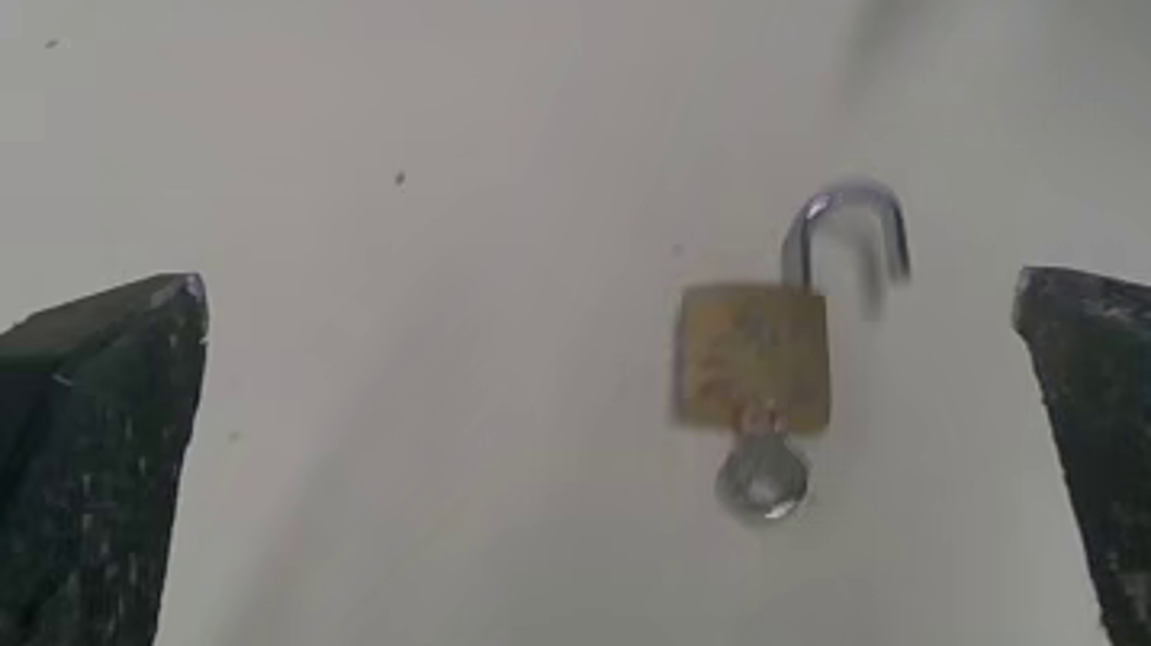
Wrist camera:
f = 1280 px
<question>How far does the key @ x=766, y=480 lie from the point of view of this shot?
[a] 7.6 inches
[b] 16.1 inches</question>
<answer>[a]</answer>
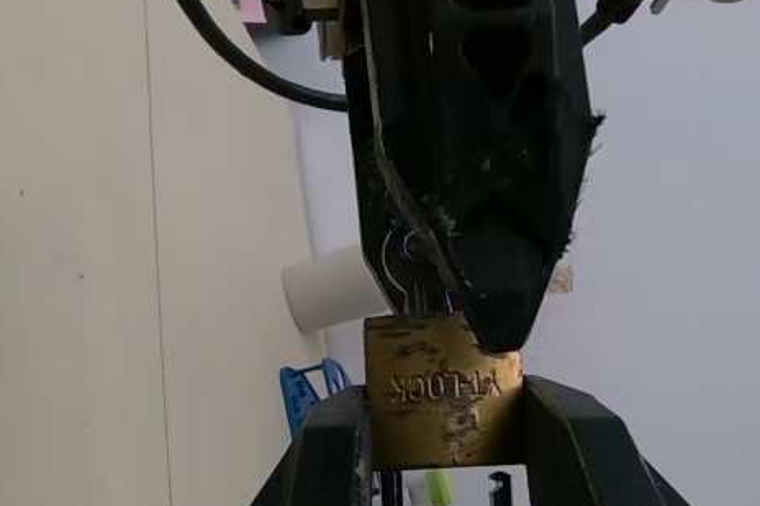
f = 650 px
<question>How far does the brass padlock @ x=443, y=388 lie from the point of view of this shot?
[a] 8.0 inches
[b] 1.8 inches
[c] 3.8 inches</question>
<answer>[c]</answer>
